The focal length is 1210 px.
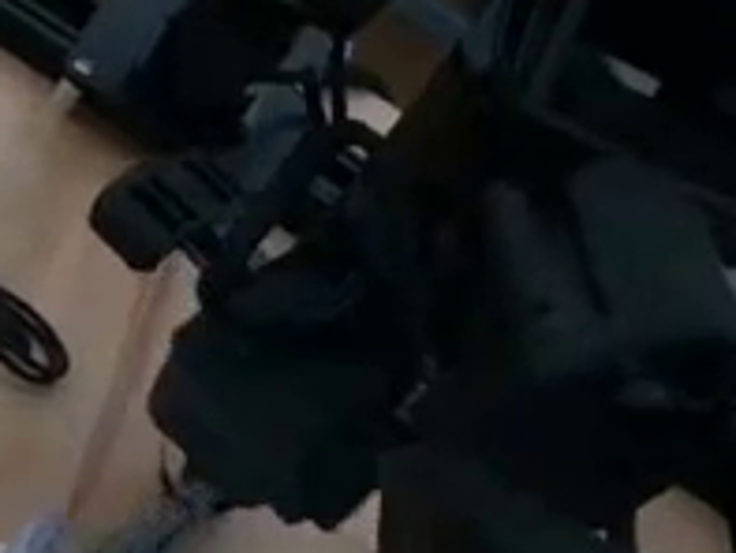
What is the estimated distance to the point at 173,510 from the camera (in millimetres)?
438

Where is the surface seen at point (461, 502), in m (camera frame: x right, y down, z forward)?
(0.007, 0.017, 0.096)

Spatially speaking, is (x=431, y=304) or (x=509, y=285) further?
(x=431, y=304)

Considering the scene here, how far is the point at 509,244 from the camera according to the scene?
0.288 metres

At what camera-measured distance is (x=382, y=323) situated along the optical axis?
338 millimetres

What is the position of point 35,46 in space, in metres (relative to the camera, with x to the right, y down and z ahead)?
(-0.160, -0.112, 0.570)

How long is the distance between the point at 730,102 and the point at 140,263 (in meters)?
0.184

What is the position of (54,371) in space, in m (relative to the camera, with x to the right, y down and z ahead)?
(-0.118, 0.036, 0.444)

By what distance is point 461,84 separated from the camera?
33.0cm

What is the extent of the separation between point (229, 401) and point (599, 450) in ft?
0.331

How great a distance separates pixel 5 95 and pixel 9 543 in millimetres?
242

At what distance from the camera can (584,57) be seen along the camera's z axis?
0.983 ft

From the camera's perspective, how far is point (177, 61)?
565mm

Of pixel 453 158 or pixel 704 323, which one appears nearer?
pixel 704 323

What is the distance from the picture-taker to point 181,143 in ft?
1.893

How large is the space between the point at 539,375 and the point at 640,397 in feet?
0.076

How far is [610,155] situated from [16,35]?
0.360 meters

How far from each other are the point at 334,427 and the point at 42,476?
13.7 centimetres

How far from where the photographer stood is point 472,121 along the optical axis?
31.8cm

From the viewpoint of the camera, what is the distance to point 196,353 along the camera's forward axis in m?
0.344
